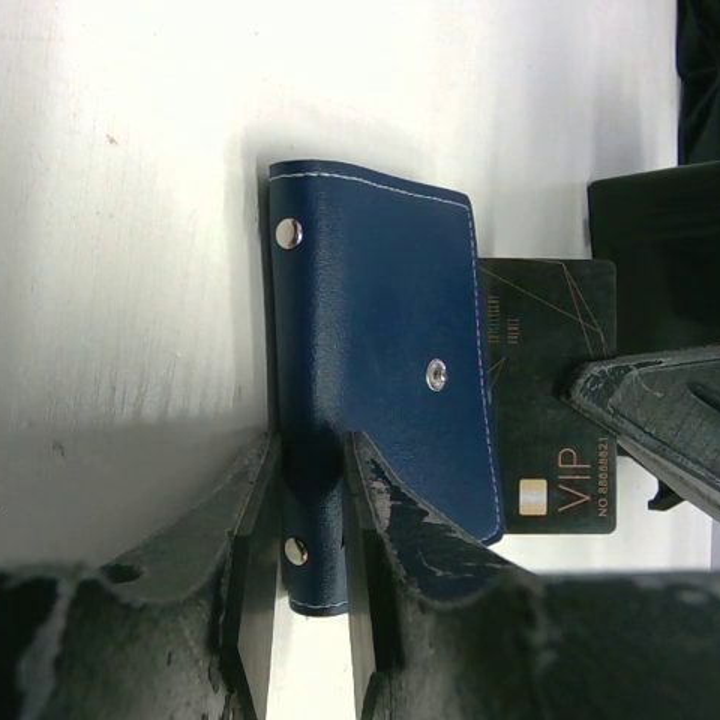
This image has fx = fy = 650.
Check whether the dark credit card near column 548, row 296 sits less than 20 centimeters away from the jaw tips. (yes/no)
Yes.

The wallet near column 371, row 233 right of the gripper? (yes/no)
Yes.

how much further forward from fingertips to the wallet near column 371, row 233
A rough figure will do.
~4 centimeters.

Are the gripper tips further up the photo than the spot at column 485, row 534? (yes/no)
Yes.

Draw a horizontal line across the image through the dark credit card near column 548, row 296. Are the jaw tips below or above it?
Below.

